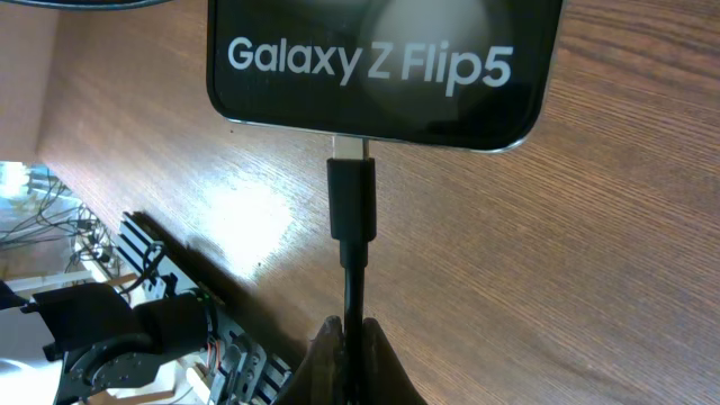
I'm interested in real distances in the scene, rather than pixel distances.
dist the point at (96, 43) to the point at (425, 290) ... 62 cm.
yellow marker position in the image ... No yellow marker in view.
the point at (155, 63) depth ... 48 cm.
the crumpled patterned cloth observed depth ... Crumpled patterned cloth not found.
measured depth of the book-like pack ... Not found.
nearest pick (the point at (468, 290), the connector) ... The connector.
